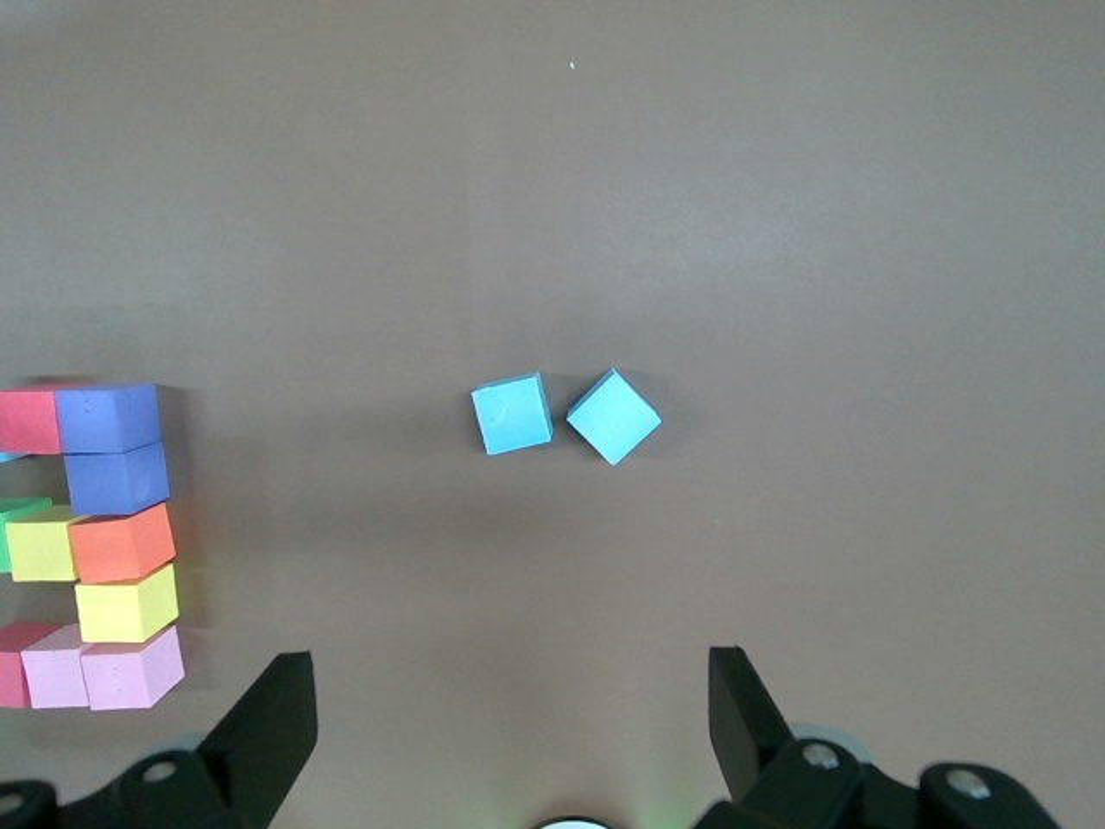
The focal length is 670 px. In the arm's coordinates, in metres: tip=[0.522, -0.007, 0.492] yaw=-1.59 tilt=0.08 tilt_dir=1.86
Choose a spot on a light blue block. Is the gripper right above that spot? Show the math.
Light blue block: pixel (612, 415)
Spot straight below the gripper: (579, 413)
Error right in the picture ≈ 0.029 m
Error up in the picture ≈ -0.001 m
Picture right, in the arm's axes = (cos(yaw), sin(yaw)) = (cos(-1.59), sin(-1.59)) = (-0.019, -1.000)
Picture up, in the arm's axes = (-sin(yaw), cos(yaw)) = (1.000, -0.019)
Move = error right × picture right + error up × picture up = 0.029 × (-0.019, -1.000) + (-0.001) × (1.000, -0.019) = (-0.002, -0.029) m
Goal = tip + move = (0.522, -0.007) + (-0.002, -0.029) = (0.520, -0.036) m
Length of the move = √((-0.002)² + (-0.029)²) = 0.029 m
Lined up (within 0.02 m)? 0.029 ≥ 0.02, so no
